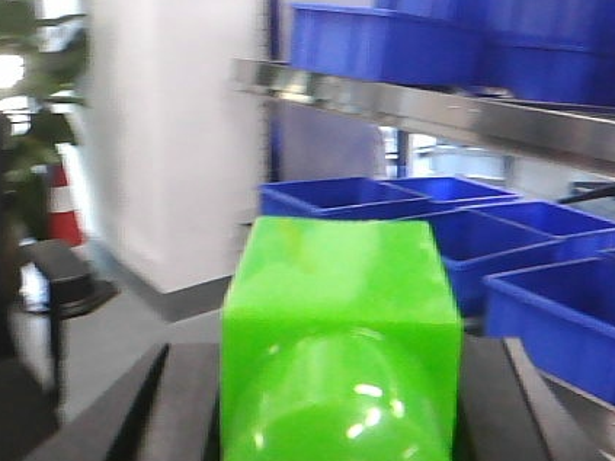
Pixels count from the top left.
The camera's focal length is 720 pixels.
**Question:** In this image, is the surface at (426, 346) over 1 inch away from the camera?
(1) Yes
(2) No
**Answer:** 1

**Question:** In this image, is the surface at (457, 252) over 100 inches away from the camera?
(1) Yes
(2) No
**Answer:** 2

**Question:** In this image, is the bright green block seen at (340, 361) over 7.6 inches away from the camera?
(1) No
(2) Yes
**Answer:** 1

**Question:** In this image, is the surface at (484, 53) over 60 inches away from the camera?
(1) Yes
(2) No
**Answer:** 1

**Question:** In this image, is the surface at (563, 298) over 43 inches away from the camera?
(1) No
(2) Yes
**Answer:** 2

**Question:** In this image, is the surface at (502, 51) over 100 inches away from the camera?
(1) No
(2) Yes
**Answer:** 1

